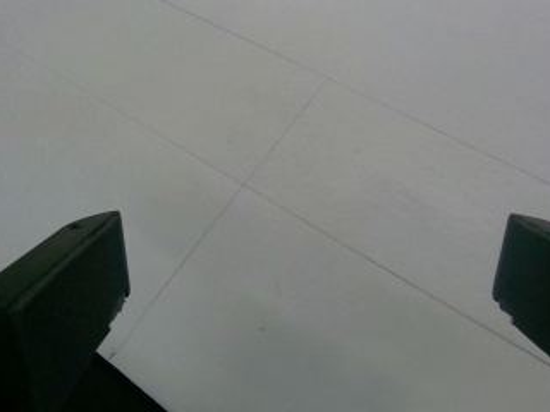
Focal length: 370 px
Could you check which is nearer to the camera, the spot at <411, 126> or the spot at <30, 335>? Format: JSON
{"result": "spot at <30, 335>"}
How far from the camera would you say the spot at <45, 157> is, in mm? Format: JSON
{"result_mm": 219}
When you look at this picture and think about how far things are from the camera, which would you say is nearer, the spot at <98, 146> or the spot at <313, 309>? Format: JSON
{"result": "spot at <313, 309>"}
